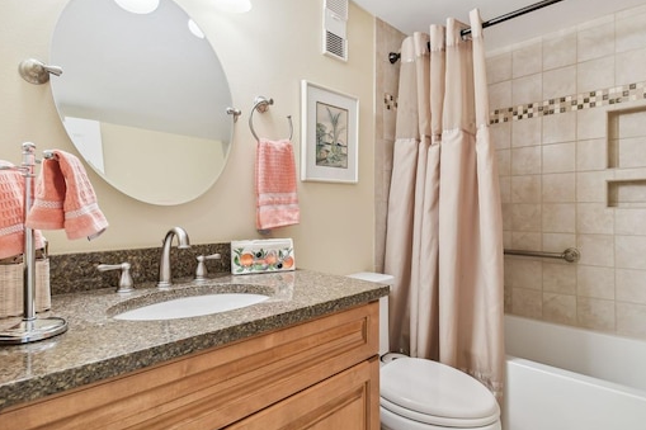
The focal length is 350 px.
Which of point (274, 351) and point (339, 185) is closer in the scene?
point (274, 351)

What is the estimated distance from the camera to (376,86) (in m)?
1.89

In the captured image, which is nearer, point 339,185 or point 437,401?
point 437,401

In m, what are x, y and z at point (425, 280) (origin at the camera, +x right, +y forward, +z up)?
(0.52, 1.69, -0.33)

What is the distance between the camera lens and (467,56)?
166 centimetres

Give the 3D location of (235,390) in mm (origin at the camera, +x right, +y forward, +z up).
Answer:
(-171, 702, -348)

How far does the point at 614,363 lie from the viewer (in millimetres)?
1676

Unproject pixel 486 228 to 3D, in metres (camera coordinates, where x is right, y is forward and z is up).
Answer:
(0.74, 1.51, -0.06)

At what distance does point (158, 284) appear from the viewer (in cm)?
108

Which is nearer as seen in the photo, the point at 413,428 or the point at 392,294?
the point at 413,428

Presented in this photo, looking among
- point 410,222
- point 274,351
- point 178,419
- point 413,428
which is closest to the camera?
point 178,419

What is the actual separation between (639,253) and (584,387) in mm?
914

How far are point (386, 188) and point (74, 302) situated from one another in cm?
147

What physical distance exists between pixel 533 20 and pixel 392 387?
2.03 m

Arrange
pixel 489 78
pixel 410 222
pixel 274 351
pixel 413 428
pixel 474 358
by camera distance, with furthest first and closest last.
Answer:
pixel 489 78 > pixel 410 222 > pixel 474 358 > pixel 413 428 > pixel 274 351

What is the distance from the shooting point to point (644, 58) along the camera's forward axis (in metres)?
1.67

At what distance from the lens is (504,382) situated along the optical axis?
1.45 metres

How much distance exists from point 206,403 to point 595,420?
1.42 meters

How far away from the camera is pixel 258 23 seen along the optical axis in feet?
4.67

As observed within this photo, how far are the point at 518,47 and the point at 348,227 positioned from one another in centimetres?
162

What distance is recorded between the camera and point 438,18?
1.88 metres

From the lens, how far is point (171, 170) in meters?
1.20

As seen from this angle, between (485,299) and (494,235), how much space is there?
0.30 meters
